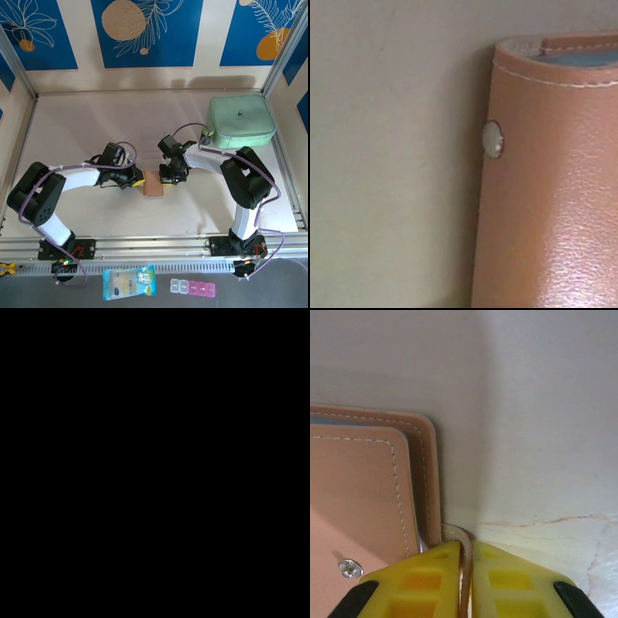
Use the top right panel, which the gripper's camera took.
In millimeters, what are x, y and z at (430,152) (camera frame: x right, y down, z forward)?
(-6, 0, 99)

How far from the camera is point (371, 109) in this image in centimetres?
8.9

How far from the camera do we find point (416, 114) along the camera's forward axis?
3.71 inches

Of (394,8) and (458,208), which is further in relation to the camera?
(458,208)

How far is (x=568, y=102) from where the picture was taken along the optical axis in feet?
0.289

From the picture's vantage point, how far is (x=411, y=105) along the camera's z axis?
9.3cm

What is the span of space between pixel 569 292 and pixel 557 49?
0.164 feet

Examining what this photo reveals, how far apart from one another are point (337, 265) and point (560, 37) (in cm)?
5.9

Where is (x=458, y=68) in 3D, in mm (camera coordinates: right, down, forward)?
(-1, -15, 96)

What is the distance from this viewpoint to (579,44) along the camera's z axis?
0.108 m

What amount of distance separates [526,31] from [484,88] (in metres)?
0.014

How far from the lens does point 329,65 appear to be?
8.2cm

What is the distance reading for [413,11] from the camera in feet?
0.285

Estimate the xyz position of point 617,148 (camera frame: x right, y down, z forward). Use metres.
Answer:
(0.030, -0.001, 0.101)

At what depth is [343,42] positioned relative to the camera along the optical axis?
82 mm

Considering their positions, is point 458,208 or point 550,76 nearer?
point 550,76

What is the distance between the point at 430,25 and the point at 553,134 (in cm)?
2.7

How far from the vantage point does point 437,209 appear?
0.346 ft

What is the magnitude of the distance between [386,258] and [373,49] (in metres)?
0.039

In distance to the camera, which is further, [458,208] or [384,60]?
[458,208]
